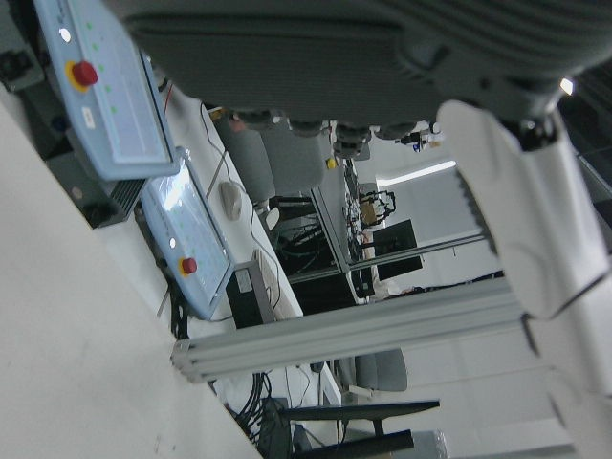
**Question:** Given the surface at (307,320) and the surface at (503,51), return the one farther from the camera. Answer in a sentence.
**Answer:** Of the pair the surface at (307,320) and the surface at (503,51), the one farther out is the surface at (307,320).

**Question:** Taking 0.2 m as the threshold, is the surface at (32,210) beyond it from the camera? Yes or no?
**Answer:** Yes

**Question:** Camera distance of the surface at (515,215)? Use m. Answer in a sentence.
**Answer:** From the look of it, the surface at (515,215) is 0.160 m from the camera.

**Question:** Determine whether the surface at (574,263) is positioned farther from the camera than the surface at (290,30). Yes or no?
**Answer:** Yes

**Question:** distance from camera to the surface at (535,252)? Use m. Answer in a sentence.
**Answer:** The surface at (535,252) sits 0.173 m from the camera.

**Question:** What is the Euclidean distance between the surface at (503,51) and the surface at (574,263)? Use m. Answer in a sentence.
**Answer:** The real-world distance between the surface at (503,51) and the surface at (574,263) is approximately 0.140 m.

